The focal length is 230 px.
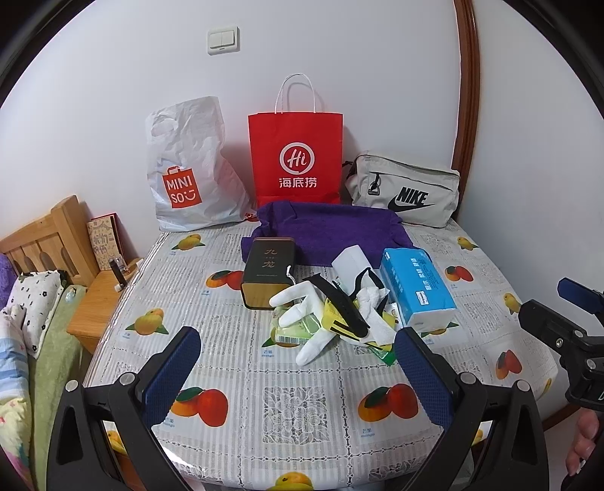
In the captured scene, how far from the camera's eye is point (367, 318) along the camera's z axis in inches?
11.48

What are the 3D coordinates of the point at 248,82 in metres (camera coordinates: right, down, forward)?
(-0.136, -0.500, 0.489)

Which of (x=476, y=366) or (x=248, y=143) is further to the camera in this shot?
(x=248, y=143)

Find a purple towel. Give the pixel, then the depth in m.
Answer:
(332,230), 0.553 m

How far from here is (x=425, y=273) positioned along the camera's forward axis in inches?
13.75

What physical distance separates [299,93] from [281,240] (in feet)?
1.477

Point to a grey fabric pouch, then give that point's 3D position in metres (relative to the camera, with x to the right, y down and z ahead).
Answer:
[404,196], at (0.286, -0.178, 0.563)

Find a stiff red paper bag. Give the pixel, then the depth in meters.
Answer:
(296, 158), 0.532 meters

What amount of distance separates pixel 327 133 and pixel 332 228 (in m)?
0.237

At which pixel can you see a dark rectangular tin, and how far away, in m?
(268, 268), 0.357 m

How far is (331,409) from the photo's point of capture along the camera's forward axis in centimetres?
24.3

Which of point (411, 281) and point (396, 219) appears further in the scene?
point (396, 219)

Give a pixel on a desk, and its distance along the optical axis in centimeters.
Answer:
[302, 411], 24.1 centimeters

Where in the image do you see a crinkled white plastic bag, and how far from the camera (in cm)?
(190, 166), 43.4 cm

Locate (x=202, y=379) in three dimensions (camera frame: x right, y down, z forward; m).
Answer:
(-0.130, 0.159, 0.269)

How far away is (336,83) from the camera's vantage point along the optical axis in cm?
51.4

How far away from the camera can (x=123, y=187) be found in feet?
1.995

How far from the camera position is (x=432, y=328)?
321mm

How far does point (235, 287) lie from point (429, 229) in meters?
0.539

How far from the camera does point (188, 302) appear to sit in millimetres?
379

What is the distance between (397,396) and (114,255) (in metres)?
0.959

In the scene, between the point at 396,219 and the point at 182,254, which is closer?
the point at 182,254

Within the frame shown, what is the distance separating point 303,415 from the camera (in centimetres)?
23.7
